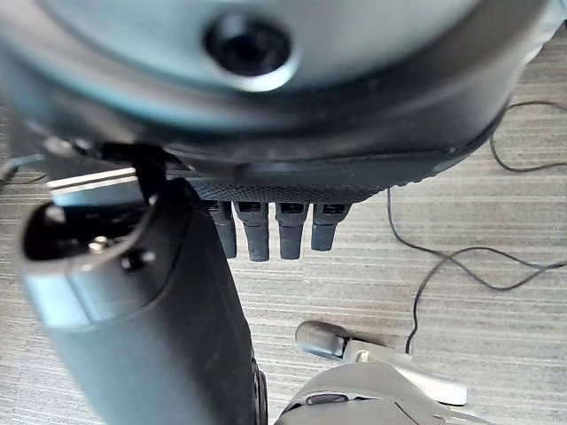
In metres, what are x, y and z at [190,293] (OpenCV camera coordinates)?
(-0.021, 0.016, 0.060)

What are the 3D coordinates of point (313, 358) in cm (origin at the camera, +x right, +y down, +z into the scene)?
(7.1, 31.6, 62.0)

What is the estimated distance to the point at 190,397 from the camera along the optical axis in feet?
0.215

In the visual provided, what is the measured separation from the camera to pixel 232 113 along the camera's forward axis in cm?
4.8

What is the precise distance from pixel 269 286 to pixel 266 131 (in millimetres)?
647

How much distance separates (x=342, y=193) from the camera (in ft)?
0.301

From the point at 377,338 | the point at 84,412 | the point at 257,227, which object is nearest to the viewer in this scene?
the point at 257,227

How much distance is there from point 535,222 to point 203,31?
79.7cm

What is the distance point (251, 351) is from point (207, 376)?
0.030 m

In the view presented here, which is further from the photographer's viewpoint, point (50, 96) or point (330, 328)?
point (330, 328)

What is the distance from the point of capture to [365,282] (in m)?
0.629

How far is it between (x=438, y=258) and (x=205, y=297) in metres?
0.667

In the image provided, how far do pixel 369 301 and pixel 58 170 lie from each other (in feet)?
2.132

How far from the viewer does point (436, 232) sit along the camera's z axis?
2.045ft

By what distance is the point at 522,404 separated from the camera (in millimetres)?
537

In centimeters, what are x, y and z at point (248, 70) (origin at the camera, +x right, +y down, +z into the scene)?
(-0.6, -2.5, 4.4)

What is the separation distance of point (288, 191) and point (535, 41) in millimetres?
68

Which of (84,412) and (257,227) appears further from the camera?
(84,412)

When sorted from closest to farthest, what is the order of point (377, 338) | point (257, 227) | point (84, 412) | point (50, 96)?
1. point (50, 96)
2. point (257, 227)
3. point (377, 338)
4. point (84, 412)

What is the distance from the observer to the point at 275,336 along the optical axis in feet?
2.116

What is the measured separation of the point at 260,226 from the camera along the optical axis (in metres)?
0.151

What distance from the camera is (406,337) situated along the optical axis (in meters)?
0.595

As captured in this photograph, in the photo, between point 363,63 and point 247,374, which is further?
point 247,374
